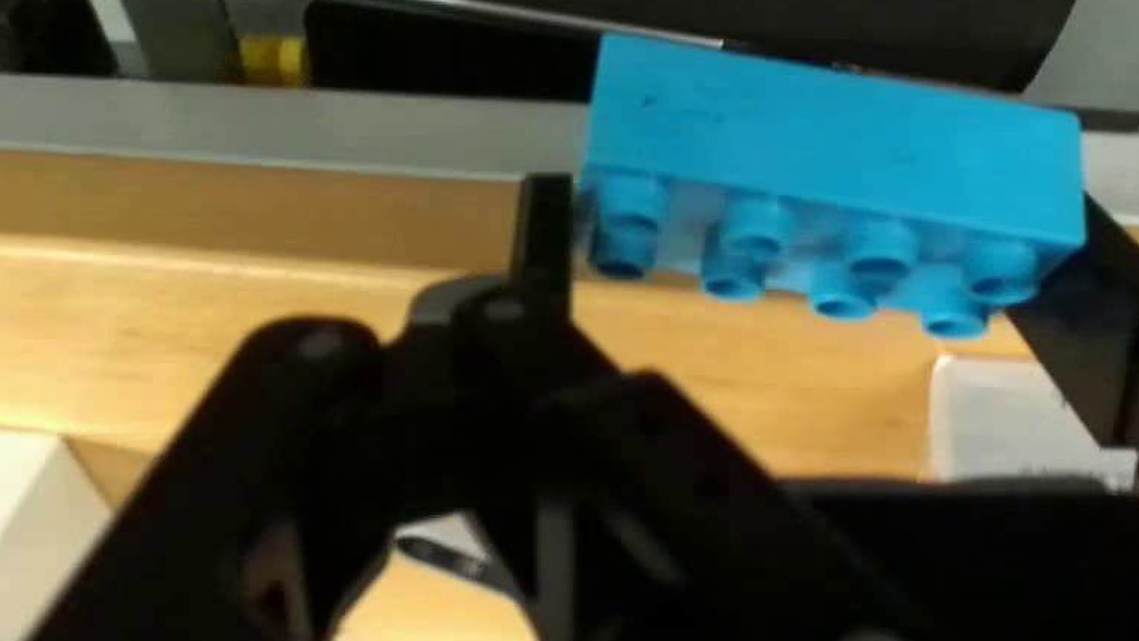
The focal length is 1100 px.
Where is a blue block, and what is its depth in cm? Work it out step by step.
Location: (868, 192)
Endpoints: (586, 151), (1083, 236)
Apparent size = √((1083 − 586)² + (236 − 151)²) = 504 px
True size ≈ 6.6 cm
Distance from the camera = focal length × true size / apparent size = 1100 × 6.6 / 504 = 14.4 cm
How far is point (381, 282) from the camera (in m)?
0.290
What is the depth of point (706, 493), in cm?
8.6
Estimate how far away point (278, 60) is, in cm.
43.7
